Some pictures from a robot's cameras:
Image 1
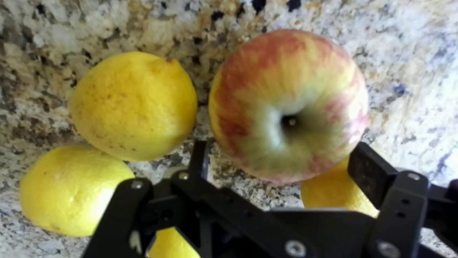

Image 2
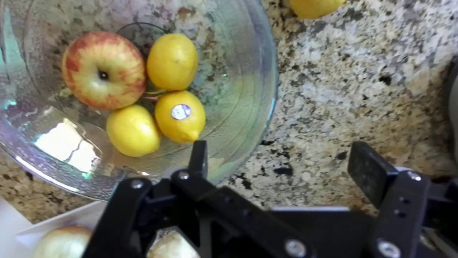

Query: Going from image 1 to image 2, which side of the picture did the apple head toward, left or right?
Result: left
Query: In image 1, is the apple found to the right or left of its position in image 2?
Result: right
